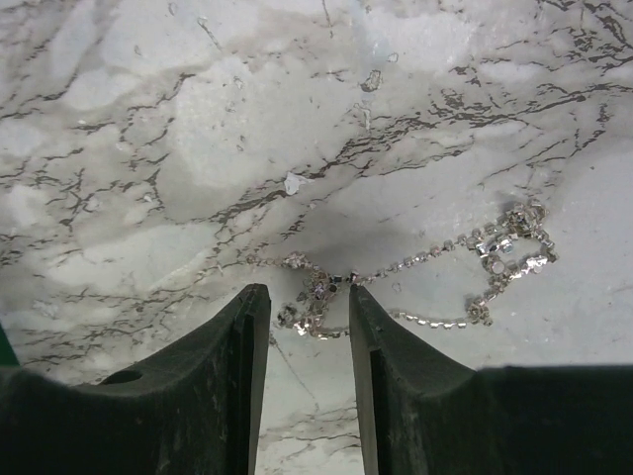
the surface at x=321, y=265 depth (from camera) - 164mm
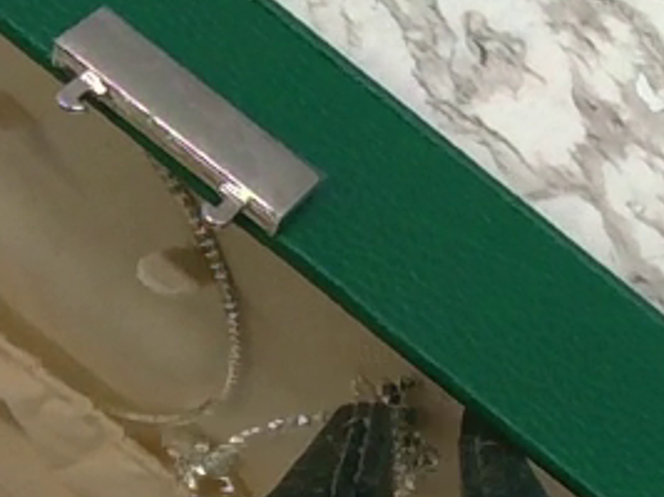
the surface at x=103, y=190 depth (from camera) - 180mm
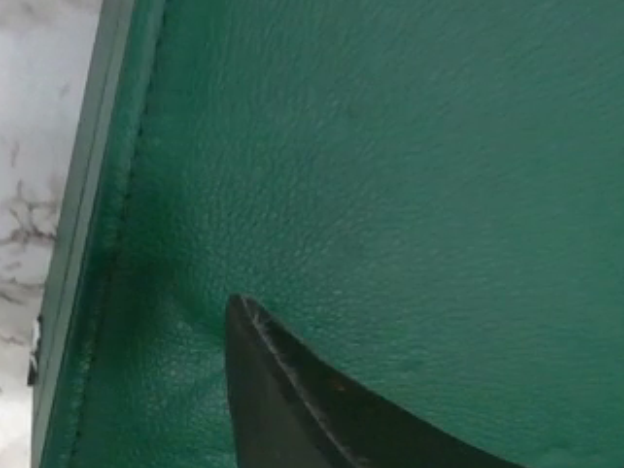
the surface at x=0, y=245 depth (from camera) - 243mm
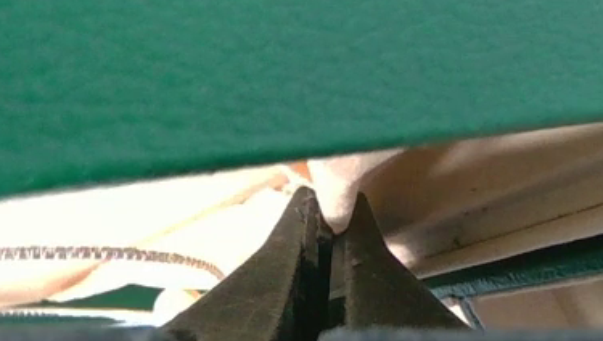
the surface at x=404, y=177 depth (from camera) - 125mm
